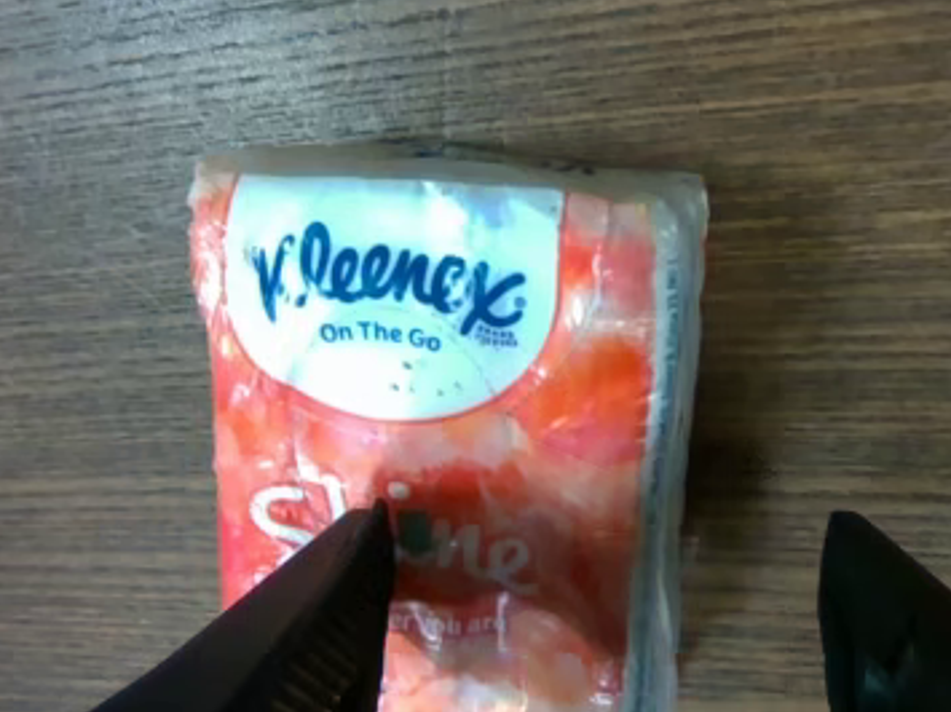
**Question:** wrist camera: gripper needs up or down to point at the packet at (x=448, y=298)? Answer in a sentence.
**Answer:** In my own camera frame, to point at the packet at (x=448, y=298) I have to go up.

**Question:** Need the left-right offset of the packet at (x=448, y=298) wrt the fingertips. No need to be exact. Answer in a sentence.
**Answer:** The off-center distance of the packet at (x=448, y=298) from the gripper centerline is 15 mm left.

